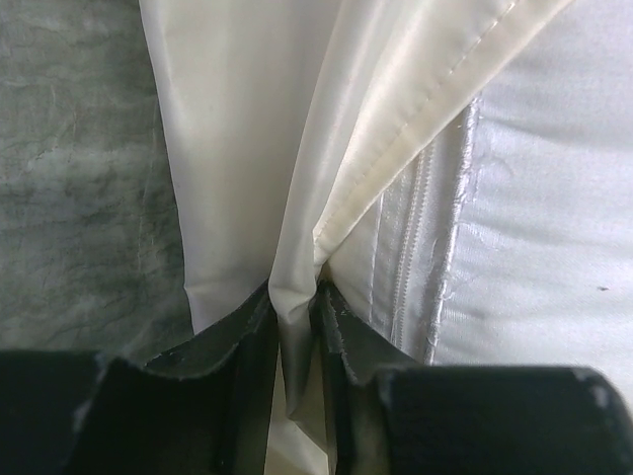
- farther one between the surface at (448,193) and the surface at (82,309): surface at (448,193)
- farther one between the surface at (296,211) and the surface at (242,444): surface at (296,211)
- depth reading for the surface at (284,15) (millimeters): 138
